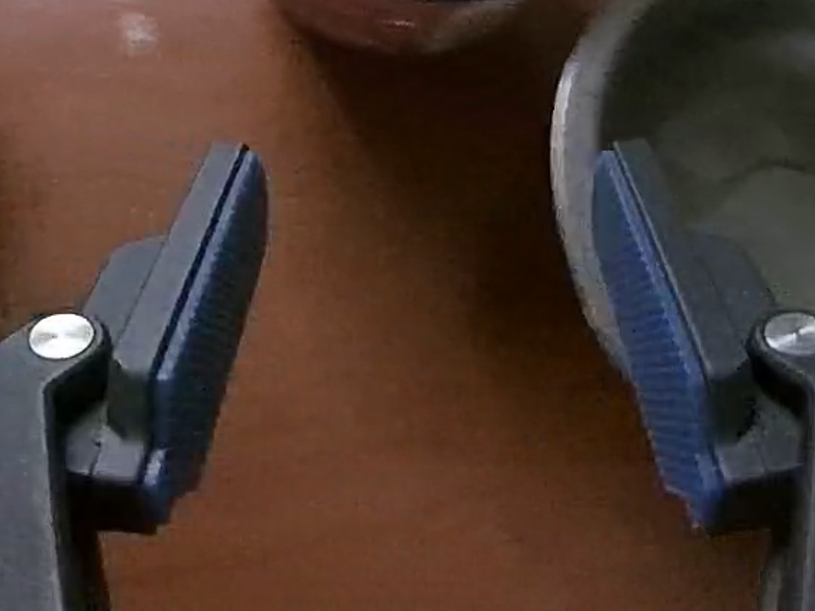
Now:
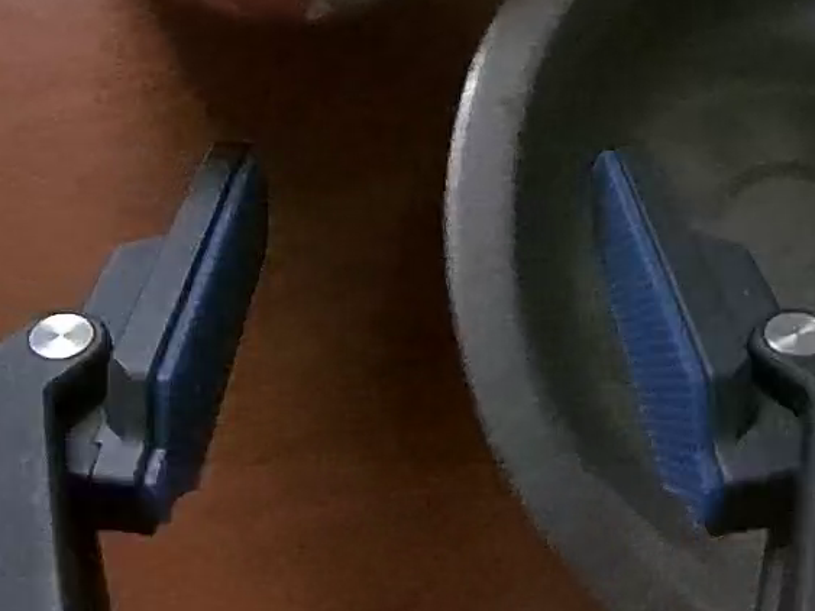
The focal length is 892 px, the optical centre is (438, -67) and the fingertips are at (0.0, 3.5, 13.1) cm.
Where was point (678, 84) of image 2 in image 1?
[701, 100]
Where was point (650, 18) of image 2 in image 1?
[682, 48]
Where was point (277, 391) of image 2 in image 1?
[398, 377]
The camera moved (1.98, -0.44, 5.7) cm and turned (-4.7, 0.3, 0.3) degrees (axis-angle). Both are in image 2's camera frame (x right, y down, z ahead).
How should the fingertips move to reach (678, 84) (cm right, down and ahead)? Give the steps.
Same point in image 1: (701, 100)
Lens distortion: small
With the camera's turn undone = (701, 100) rotated by (4.7, -0.3, -0.3) degrees = (694, 24)
Shift in y = 24 - 84 = -60 px
Pixels from centre = 24 - (-67) = 91 px
Depth = (focal length × move down - pixels from centre × move ahead) / shift = (892 × (-0.44) - 91 × 5.7) / (-60) = (-392.48 - 518.7) / (-60) = -911.18 / (-60) = 15.2 cm
Right of the camera ≈ 4.2 cm
Down from the camera ≈ 2.7 cm
Offset = (right, down, depth) - fingertips = (4.2, 2.7, 15.2) - (0.0, 3.5, 13.1) = (4.2, -0.8, 2.1) cm
Between the fingers? no
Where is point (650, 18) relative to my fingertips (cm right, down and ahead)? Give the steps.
Same point in image 1: (682, 48)
Lens distortion: too large to triangulate
Depth ≈ 14.3 cm
Right of the camera = (x - centre x) × depth / focal length = (650 - 438) × 14.3 / 892 = 3.4 cm
Down from the camera = (y - centre y) × depth / focal length = (18 - (-67)) × 14.3 / 892 = 1.4 cm
Offset = (right, down, depth) - fingertips = (3.4, 1.4, 14.3) - (0.0, 3.5, 13.1) = (3.4, -2.1, 1.2) cm
Between the fingers? no
